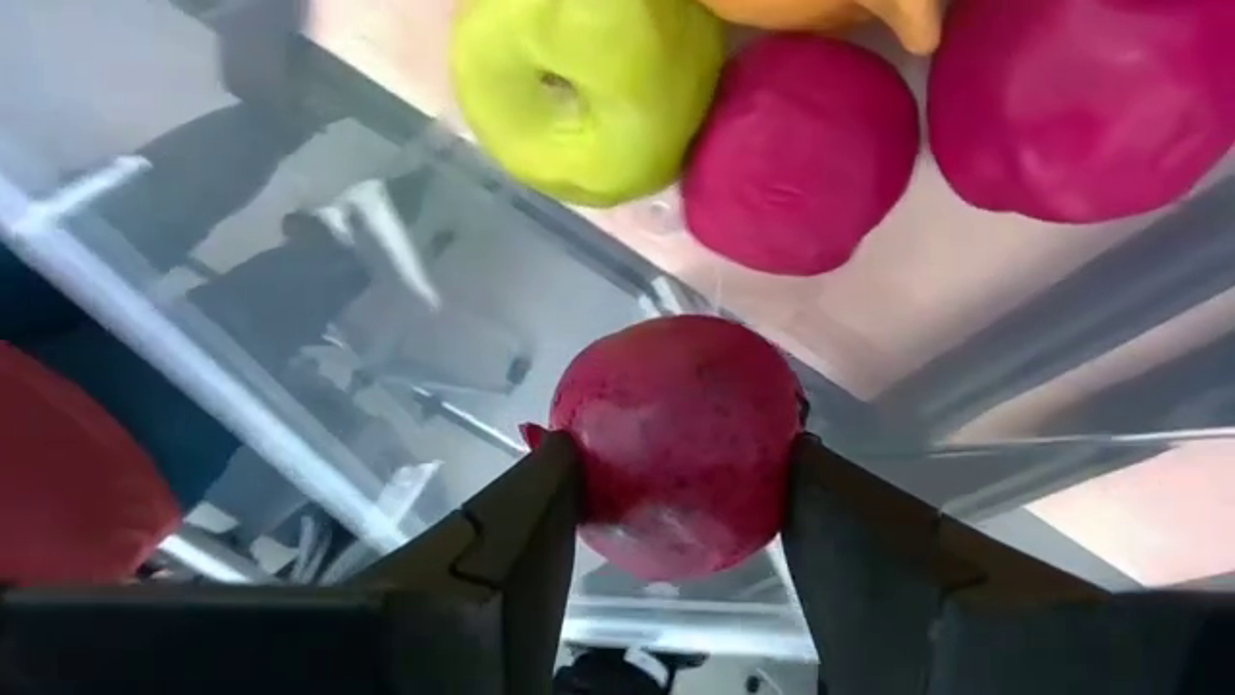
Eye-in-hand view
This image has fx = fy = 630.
Prompt: how wide the dark red round fruit near <674, 435> is?
Response: 36 millimetres.

Prompt: In this picture, how far from the camera is the dark red round fruit near <674, 435>?
Response: 91 millimetres.

Prompt: distance from camera to the green apple near <577, 87>?
Response: 143 millimetres.

